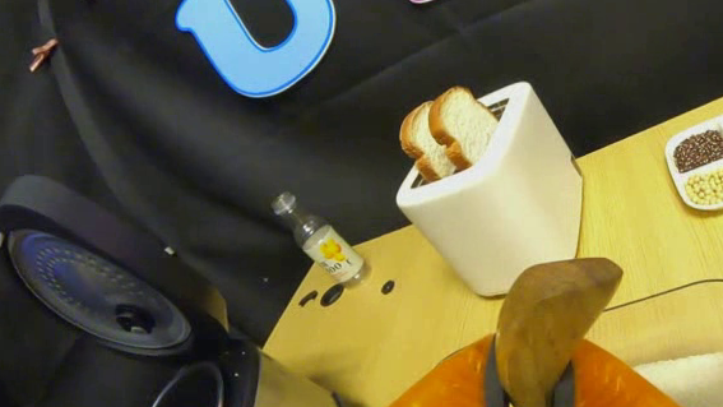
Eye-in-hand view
The z-distance from the camera to the toaster at pixel (496, 209) is 33.2 cm.
Seen from the camera, of the spot at (564, 394) and the spot at (607, 0) the further one is the spot at (607, 0).
The camera sees the wooden spoon at pixel (543, 323) at a depth of 9.4 cm.
Measured in 3D, the distance from the wooden spoon at pixel (543, 323) to the toaster at pixel (496, 209) is 25.0 cm.
In camera coordinates, the spot at (272, 158) has a depth of 79.7 cm.
The spot at (532, 37) lies at a distance from the spot at (564, 394) of about 56.3 cm.
In the comparison between the spot at (476, 244) and the spot at (568, 51), the closer to the camera is the spot at (476, 244).
